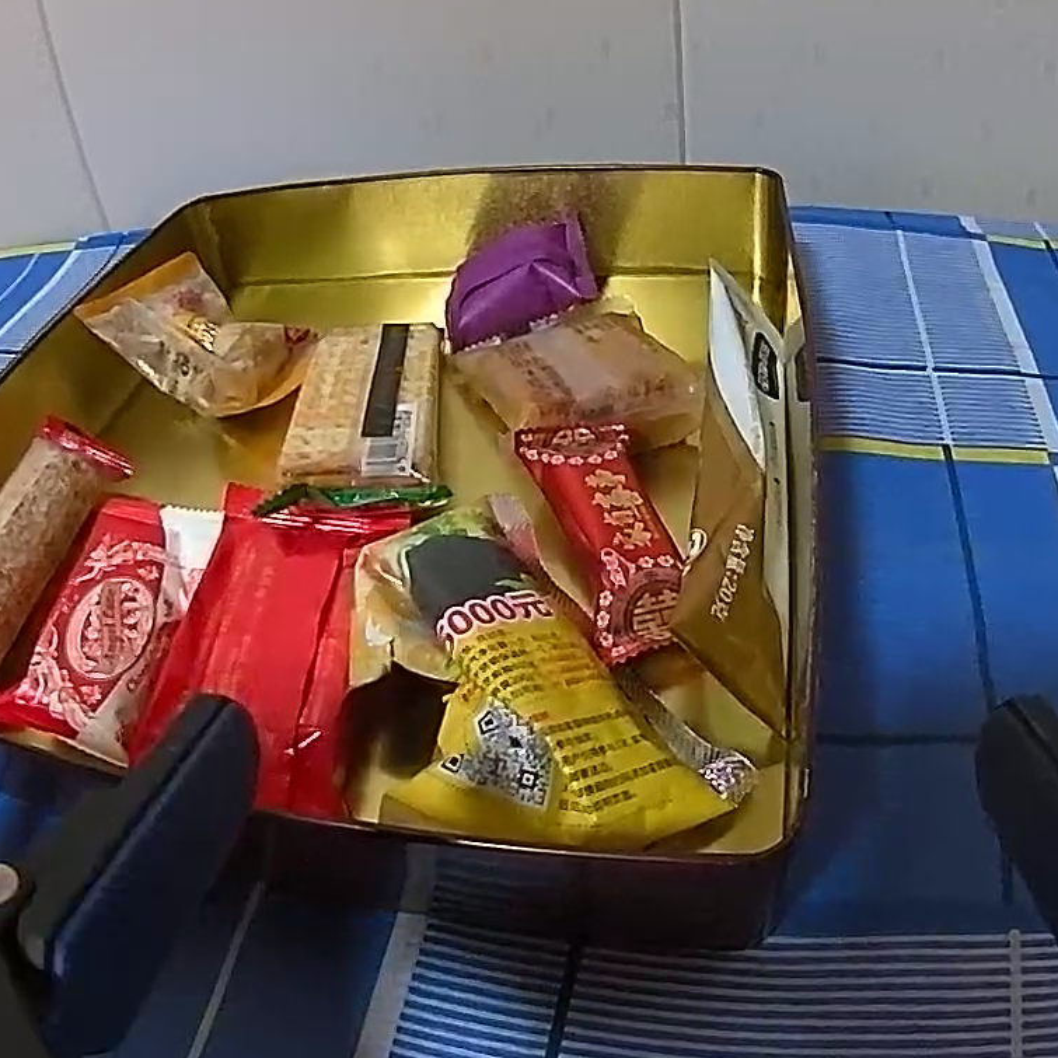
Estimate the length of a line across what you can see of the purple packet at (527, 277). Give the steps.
Physical size ≈ 5.6 cm
Opposite edges: (448, 302), (588, 258)
Apparent size = √((588 - 448)² + (302 - 258)²) = 147 px
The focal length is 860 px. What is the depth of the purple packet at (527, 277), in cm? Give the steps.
Depth = focal length · physical size / apparent size = 860 · 5.6 / 147 = 32.8 cm
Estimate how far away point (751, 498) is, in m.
0.210
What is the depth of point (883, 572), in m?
0.230
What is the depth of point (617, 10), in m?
0.389
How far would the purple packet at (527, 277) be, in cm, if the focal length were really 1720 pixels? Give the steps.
Depth = focal length · physical size / apparent size = 1720 · 5.6 / 147 = 65.5 cm
